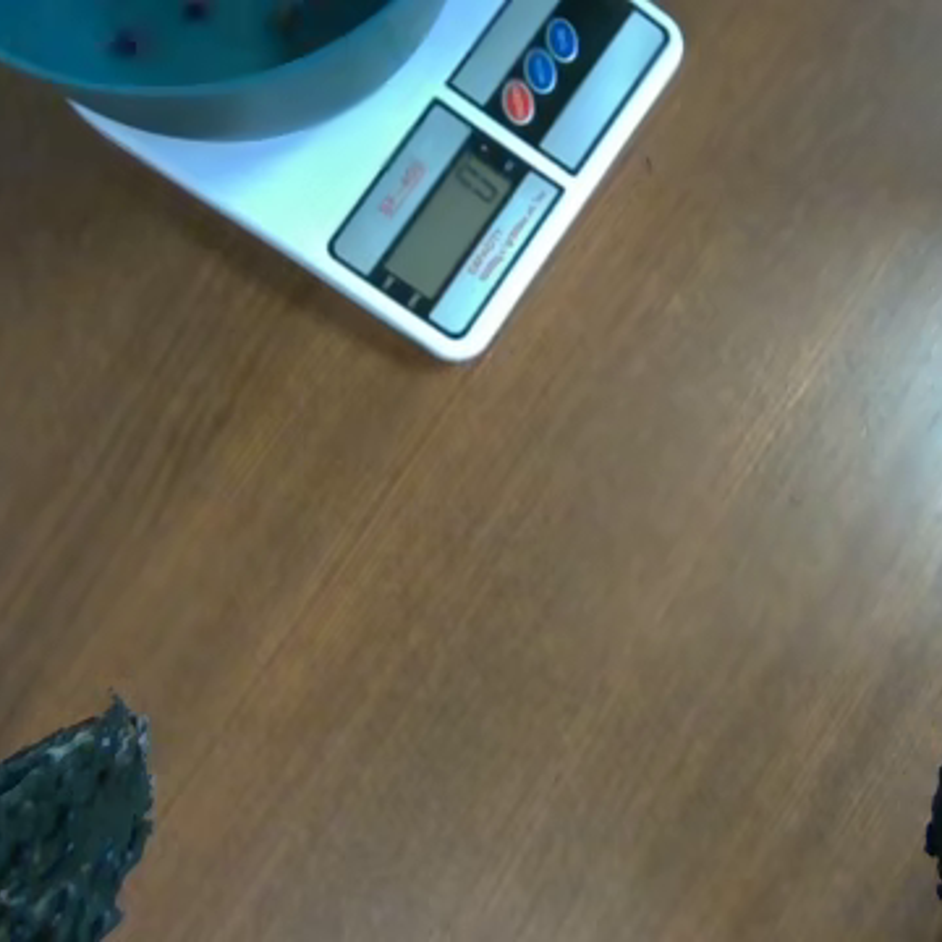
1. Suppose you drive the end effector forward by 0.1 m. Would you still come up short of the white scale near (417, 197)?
yep
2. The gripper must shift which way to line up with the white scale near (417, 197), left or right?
left
